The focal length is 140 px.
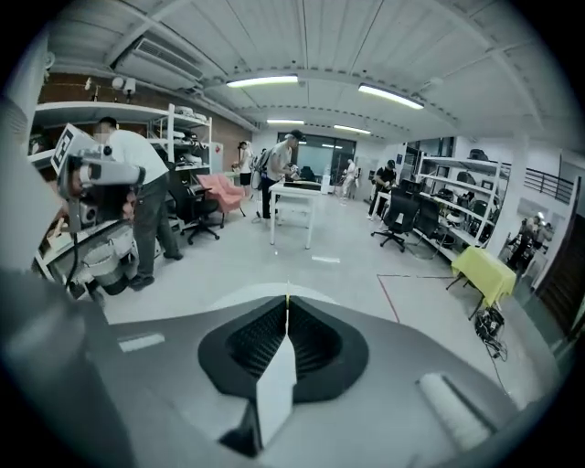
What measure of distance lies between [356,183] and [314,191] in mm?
4293

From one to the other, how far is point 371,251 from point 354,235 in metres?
0.527

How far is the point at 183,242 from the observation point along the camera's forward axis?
173.7cm

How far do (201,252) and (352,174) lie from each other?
17.304 ft

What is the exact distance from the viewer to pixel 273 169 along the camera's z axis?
6.416 feet

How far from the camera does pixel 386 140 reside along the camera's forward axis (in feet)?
14.526

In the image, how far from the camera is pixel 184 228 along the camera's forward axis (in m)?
1.932

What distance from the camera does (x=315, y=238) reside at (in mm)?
2198

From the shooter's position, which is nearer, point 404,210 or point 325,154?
point 404,210

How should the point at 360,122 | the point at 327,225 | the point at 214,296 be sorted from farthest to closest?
the point at 360,122 → the point at 327,225 → the point at 214,296

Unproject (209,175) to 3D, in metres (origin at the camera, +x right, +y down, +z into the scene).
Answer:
(-1.579, -1.064, 2.394)

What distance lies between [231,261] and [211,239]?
651 millimetres

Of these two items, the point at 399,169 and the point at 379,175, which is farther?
the point at 399,169

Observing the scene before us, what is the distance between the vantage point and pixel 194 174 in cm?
255.9

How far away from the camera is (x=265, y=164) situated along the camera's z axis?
198.1 cm

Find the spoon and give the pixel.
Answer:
[288,293]

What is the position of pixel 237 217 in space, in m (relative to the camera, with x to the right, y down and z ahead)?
(-1.102, -0.271, 2.761)

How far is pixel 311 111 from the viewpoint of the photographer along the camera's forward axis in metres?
3.441
